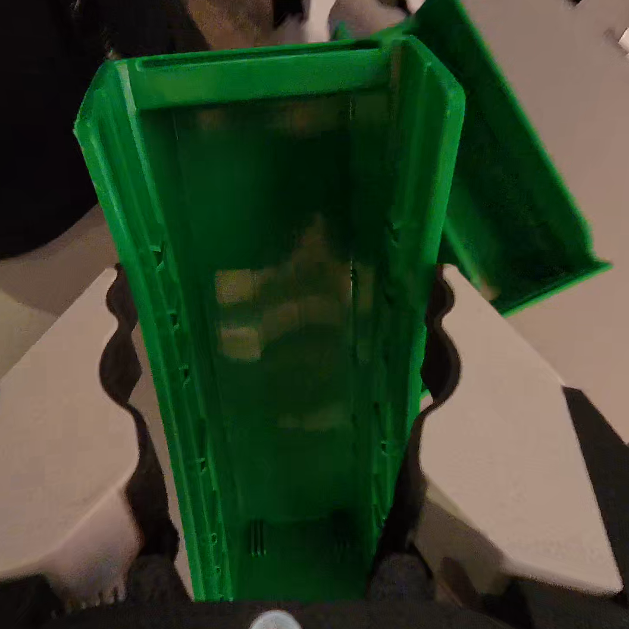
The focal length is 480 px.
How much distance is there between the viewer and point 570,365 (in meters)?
0.510

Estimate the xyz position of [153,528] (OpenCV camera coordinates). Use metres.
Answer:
(-0.026, 0.034, 0.076)

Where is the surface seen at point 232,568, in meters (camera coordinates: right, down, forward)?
(-0.041, 0.124, 0.234)

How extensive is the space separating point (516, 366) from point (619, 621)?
4.5cm

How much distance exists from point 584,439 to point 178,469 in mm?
124

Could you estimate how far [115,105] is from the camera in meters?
0.132

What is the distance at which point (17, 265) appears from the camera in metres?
0.478

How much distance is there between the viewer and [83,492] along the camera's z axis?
0.217ft

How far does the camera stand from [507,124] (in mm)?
440

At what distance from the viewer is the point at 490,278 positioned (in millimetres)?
502

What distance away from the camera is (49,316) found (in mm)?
473

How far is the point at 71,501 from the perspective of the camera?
0.065 meters

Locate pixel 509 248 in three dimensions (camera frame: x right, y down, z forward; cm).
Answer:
(19.1, -6.6, 49.2)

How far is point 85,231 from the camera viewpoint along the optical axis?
19.17 inches
